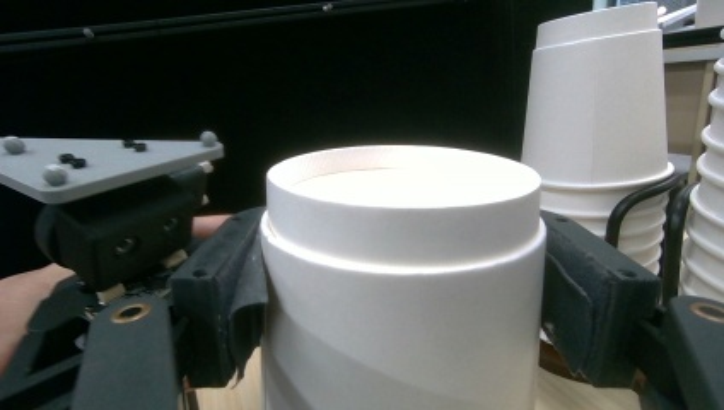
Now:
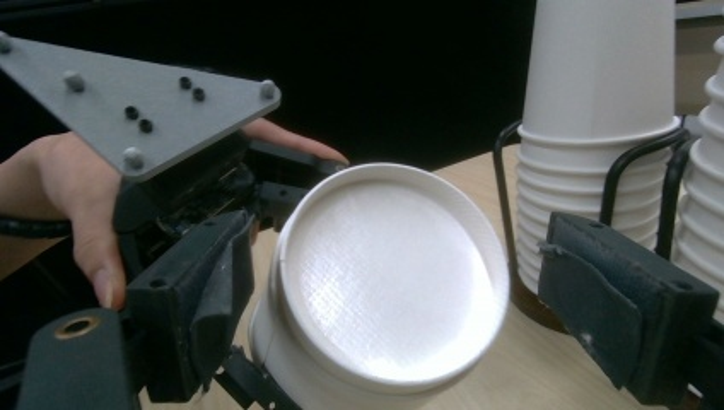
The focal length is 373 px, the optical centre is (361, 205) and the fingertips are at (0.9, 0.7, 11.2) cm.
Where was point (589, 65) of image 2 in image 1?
[587, 113]
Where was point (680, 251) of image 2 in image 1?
[686, 296]
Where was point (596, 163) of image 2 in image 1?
[598, 207]
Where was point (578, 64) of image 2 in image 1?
[576, 111]
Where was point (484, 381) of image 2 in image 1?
out of view
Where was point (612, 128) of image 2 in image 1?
[610, 174]
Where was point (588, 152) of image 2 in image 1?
[589, 197]
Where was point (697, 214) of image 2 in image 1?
[701, 259]
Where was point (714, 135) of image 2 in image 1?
[712, 183]
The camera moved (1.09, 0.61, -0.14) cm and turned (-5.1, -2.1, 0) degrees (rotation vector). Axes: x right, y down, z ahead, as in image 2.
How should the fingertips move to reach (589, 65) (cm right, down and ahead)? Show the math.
In image 1: (587, 113)
Lens distortion: small
With the camera's turn undone = (587, 113) rotated by (5.1, 2.1, 0) degrees = (613, 74)
Shift in x = 613 - 589 = 24 px
Pixels from centre = 613 - 361 = 252 px
Depth = (focal length · move right - pixels from centre · move ahead) / shift = (373 · 1.09 - 252 · (-0.14)) / 24 = (406.57 - (-35.28)) / 24 = 441.85 / 24 = 18.4 cm
Right of the camera ≈ 11.4 cm
Down from the camera ≈ -7.0 cm
From the fingertips = (right, down, depth) - fingertips = (11.4, -7.0, 18.4) - (0.9, 0.7, 11.2) = (10.5, -7.7, 7.2) cm
Between the fingers? no
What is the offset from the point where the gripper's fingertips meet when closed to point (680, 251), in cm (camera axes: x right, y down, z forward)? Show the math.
In image 1: (686, 296)
Lens distortion: small
With the camera's turn undone = (686, 296) rotated by (5.1, 2.1, 0) degrees = (705, 264)
Shift in x = 705 - 680 = 25 px
Pixels from centre = 705 - 361 = 344 px
Depth = (focal length · move right - pixels from centre · move ahead) / shift = (373 · 1.09 - 344 · (-0.14)) / 25 = (406.57 - (-48.16)) / 25 = 454.73 / 25 = 18.2 cm
Right of the camera ≈ 15.8 cm
Down from the camera ≈ 2.3 cm
From the fingertips = (right, down, depth) - fingertips = (15.8, 2.3, 18.2) - (0.9, 0.7, 11.2) = (14.9, 1.6, 7.0) cm
Between the fingers? no
